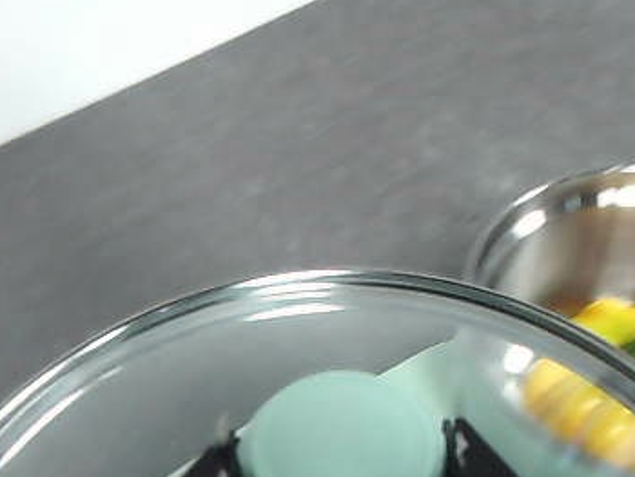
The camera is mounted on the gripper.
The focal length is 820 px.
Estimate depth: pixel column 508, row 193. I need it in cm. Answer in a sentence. The distance from the camera to pixel column 508, row 193 is 56 centimeters.
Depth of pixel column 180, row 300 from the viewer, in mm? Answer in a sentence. Pixel column 180, row 300 is at a depth of 187 millimeters.
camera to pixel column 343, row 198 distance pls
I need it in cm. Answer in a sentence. Pixel column 343, row 198 lies at roughly 57 centimeters from the camera.
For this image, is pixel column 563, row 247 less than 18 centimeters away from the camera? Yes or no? no
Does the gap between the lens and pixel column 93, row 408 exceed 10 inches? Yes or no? no
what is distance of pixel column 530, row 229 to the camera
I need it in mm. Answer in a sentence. Pixel column 530, row 229 lies at roughly 354 millimeters from the camera.
